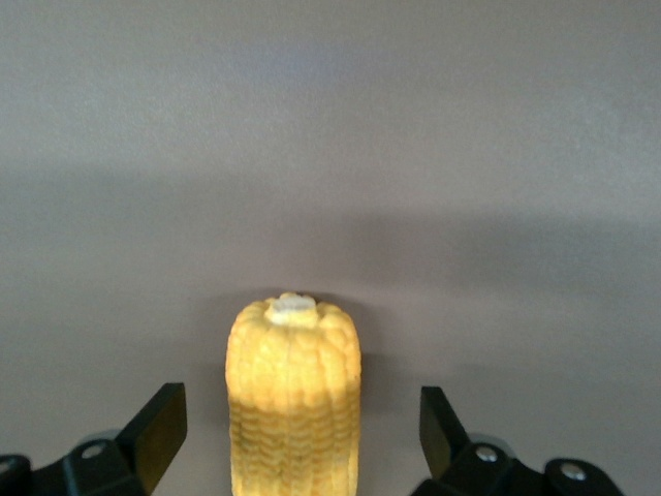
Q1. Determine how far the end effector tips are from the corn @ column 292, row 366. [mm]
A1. 39mm

